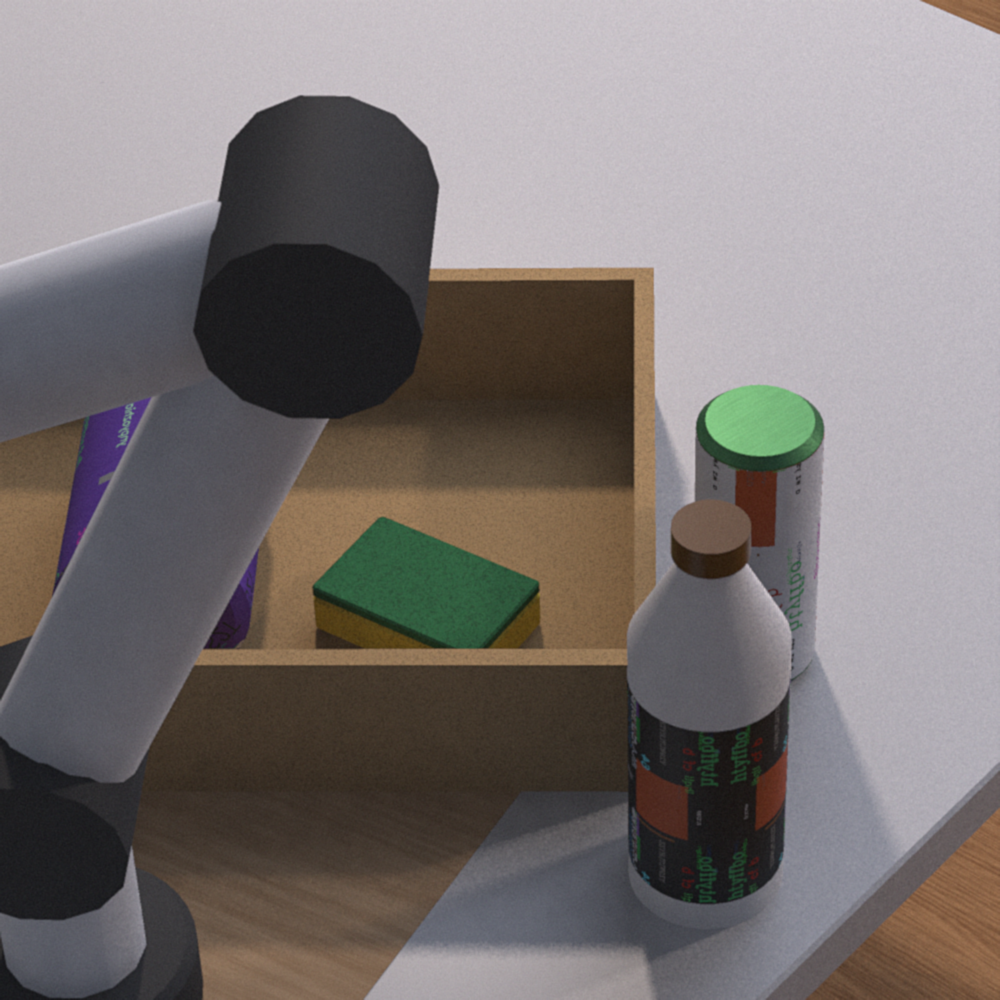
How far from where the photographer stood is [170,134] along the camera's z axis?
1796mm

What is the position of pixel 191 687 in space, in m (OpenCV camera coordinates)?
(-0.126, 0.077, 1.402)

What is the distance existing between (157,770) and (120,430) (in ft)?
0.509

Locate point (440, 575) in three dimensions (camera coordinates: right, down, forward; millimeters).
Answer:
(-26, 33, 1496)

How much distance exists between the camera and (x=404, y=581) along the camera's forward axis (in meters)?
1.494

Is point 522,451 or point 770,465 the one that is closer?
point 770,465

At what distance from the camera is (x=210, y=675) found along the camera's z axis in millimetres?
1397

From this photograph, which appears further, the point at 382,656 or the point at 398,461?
the point at 398,461

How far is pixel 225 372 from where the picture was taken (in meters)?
1.086

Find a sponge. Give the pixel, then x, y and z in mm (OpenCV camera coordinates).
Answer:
(423,595), at (-33, 42, 1487)

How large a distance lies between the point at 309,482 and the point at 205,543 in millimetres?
431

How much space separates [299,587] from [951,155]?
45.2 centimetres

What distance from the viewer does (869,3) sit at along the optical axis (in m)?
1.867

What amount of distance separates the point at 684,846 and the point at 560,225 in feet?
1.543

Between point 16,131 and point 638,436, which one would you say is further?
point 16,131

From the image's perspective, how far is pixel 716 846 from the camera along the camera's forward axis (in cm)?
134.6

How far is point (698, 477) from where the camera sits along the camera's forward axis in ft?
4.652

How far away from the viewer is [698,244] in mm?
1713
